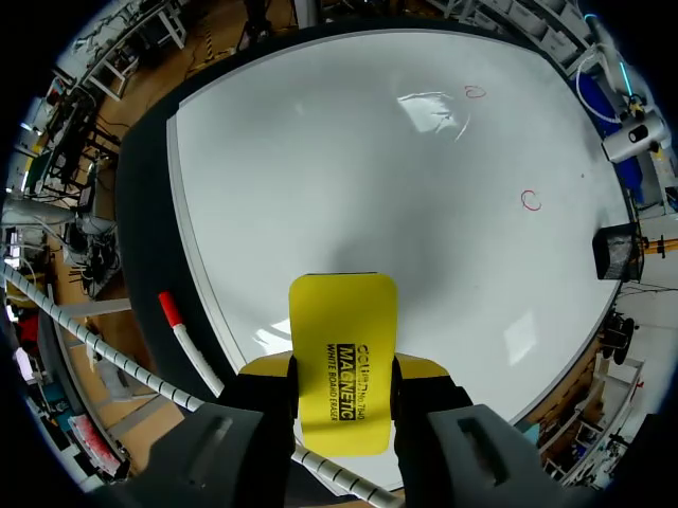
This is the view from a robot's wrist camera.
Seen from the camera, the surface at [475, 192] lies at a depth of one hundred eighty-three millimetres.
Of the two, the surface at [382, 338] and the surface at [202, 394], the farther is the surface at [202, 394].
The surface at [452, 312] lies at roughly one hundred seventy-seven millimetres from the camera.
